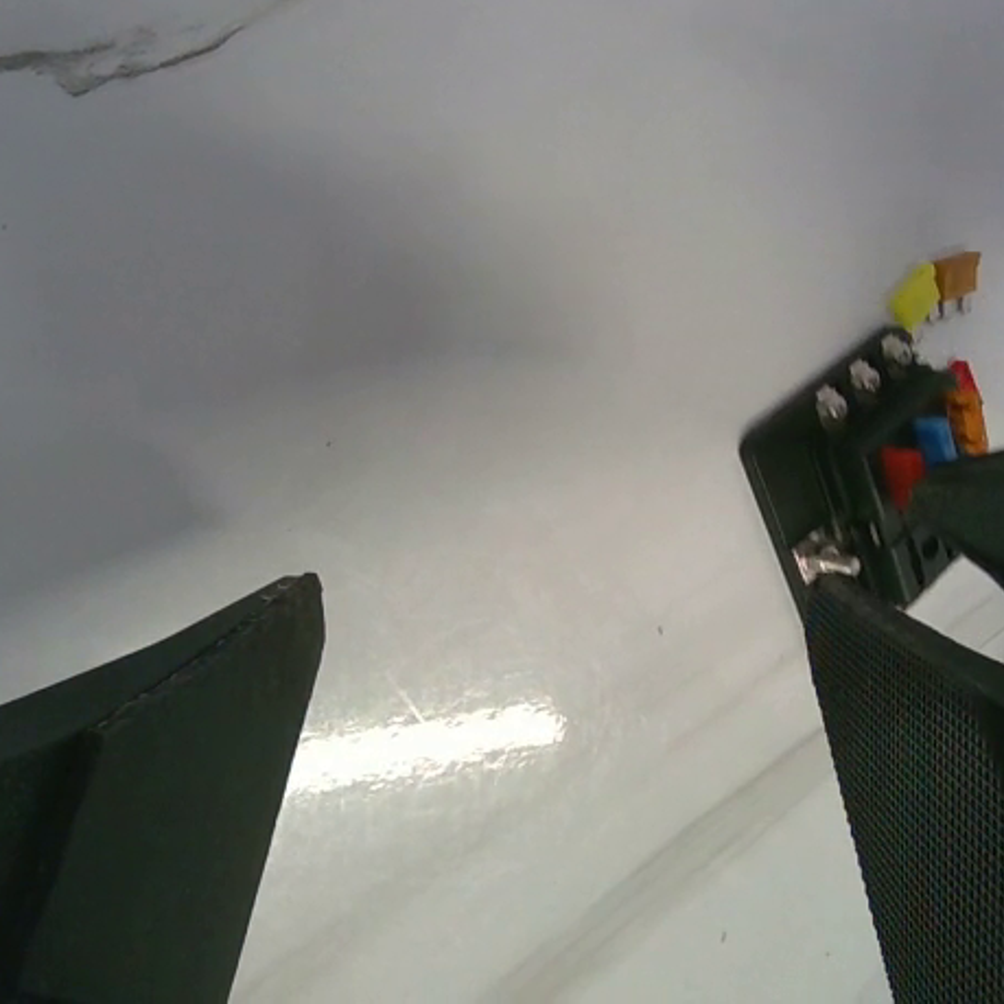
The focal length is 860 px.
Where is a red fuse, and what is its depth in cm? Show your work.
Position in the image: (904, 467)
Endpoints: (903, 449), (903, 508)
Span in the image = 508 - 449 = 59 px
Actual span: about 1.6 cm
Distance = focal length * actual span / span in the image = 860 * 1.6 / 59 = 23.3 cm
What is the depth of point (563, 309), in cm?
19.6
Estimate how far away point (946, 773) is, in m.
0.094
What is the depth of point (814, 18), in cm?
22.1
